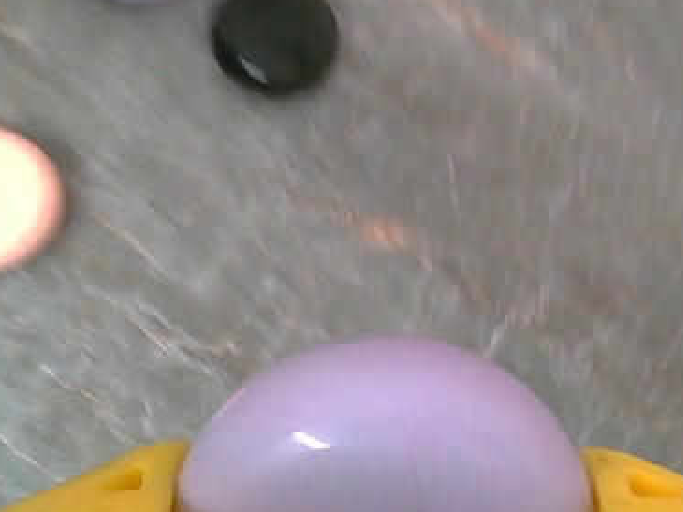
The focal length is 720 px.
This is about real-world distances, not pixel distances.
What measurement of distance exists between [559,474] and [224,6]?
23.6cm

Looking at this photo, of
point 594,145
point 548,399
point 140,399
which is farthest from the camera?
point 594,145

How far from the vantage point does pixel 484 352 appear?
283 millimetres

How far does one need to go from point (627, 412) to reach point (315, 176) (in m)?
0.159

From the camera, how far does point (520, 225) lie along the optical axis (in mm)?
294

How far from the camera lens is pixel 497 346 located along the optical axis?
0.933ft

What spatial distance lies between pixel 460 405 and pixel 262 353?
19.9 cm

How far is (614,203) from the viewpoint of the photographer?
0.302 m

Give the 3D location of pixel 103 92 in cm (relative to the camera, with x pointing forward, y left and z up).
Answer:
(27.5, 9.0, 6.2)

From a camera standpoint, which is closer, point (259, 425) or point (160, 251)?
point (259, 425)

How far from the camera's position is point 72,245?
0.265 m

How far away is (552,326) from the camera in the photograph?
0.950ft

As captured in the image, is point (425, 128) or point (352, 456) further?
point (425, 128)

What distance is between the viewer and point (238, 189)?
10.92 inches

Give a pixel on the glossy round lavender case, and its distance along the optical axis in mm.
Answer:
(385, 501), 74 mm

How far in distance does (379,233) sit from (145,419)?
0.360ft

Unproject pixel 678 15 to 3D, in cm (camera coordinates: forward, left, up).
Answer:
(32.3, -16.0, 11.4)

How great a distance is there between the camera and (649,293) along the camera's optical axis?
29.8cm
